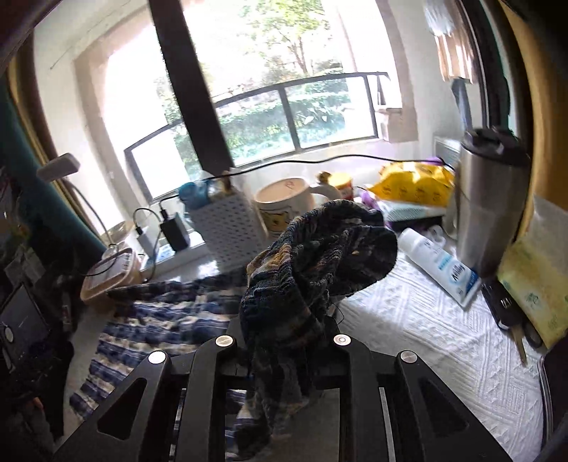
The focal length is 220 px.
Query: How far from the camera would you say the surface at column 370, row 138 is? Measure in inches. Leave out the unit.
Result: 68.9
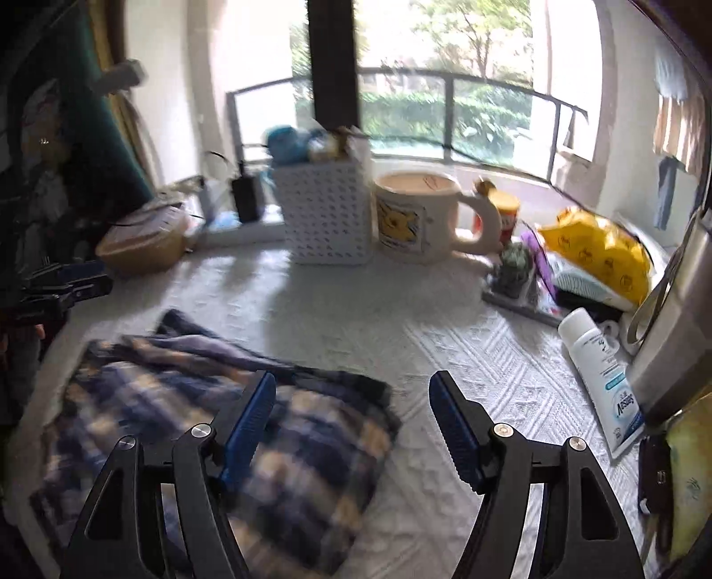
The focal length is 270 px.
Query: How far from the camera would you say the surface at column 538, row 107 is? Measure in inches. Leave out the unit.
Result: 44.1
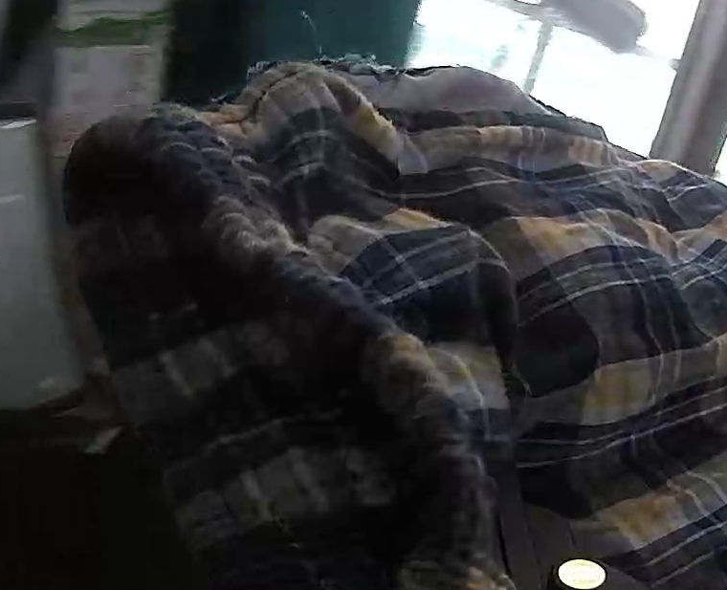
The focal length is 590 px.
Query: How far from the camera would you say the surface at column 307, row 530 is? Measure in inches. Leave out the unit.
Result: 3.1
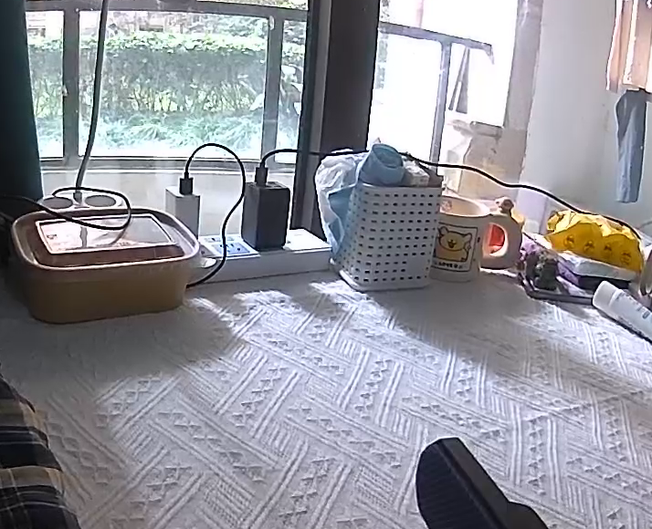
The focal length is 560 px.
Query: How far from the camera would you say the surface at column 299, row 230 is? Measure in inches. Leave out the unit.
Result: 28.6
